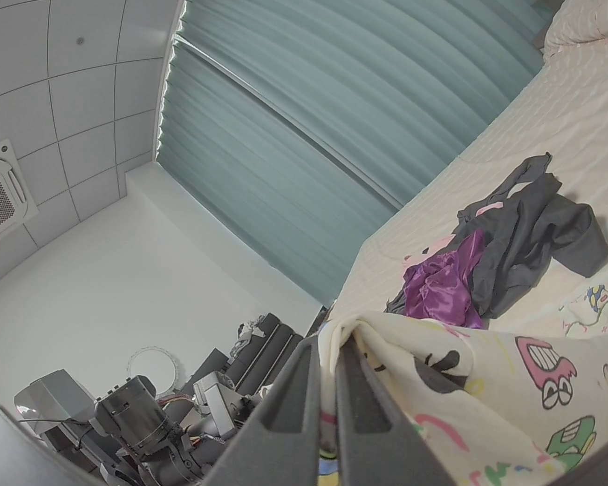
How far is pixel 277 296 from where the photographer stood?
2651 mm

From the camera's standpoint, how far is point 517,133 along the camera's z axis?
578mm

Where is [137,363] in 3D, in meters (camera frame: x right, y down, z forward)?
(-1.636, 1.217, 2.015)

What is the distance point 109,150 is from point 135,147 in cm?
36.9

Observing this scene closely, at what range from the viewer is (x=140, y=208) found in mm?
2732

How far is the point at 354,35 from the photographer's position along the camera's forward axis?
1.126 m

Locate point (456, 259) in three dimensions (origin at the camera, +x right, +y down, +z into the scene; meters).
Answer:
(0.293, 0.038, 0.416)

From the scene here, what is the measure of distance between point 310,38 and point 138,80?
1733 millimetres

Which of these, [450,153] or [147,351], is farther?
[147,351]

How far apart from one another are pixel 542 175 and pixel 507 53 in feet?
3.827

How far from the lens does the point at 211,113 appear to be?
1967mm

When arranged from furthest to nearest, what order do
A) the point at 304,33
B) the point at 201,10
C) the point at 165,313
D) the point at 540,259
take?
1. the point at 165,313
2. the point at 201,10
3. the point at 304,33
4. the point at 540,259

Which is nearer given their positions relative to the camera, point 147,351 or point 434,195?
point 434,195

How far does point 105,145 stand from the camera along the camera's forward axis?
1.970m

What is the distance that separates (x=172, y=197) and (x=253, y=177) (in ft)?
4.011

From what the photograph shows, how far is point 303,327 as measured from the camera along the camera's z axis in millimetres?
2592

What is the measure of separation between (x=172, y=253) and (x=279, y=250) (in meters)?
1.330

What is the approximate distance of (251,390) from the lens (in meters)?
2.018

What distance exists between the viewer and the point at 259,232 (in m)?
2.582

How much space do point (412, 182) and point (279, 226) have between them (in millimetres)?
1340

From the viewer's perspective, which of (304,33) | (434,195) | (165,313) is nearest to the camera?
(434,195)

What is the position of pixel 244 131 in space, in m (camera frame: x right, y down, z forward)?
(-0.527, -0.945, 1.923)

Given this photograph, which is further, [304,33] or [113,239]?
[113,239]
